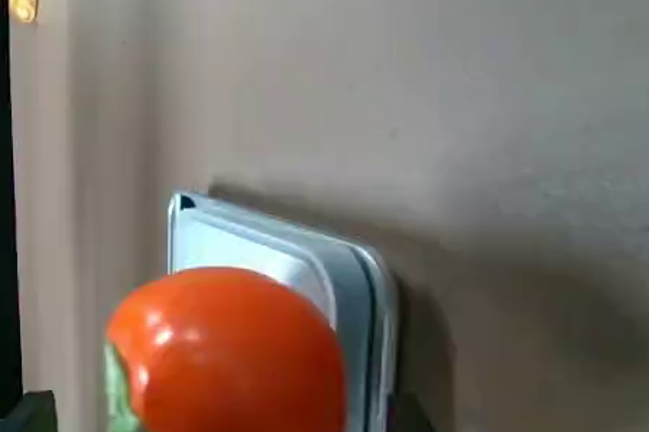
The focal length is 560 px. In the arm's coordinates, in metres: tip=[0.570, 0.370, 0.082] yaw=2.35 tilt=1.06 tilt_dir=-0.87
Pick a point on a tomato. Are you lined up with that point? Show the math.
Tomato: at (227, 395)
Going straight down, the gripper lands at: (225, 397)
Error right in the picture: about 0.014 m
Error up in the picture: about 0.007 m
Picture right, in the arm's axes = (cos(yaw), sin(yaw)) = (cos(2.35), sin(2.35)) = (-0.703, 0.711)
Picture up, in the arm's axes = (-sin(yaw), cos(yaw)) = (-0.711, -0.703)
Move = error right * picture right + error up * picture up = 0.014 * (-0.703, 0.711) + 0.007 * (-0.711, -0.703) = (-0.015, 0.005) m
Goal = tip + move = (0.570, 0.370) + (-0.015, 0.005) = (0.555, 0.375) m
Distance to move = sqrt((-0.015)^2 + 0.005^2) = 0.016 m
Lined up (within 0.02 m)? 0.016 < 0.02, so yes
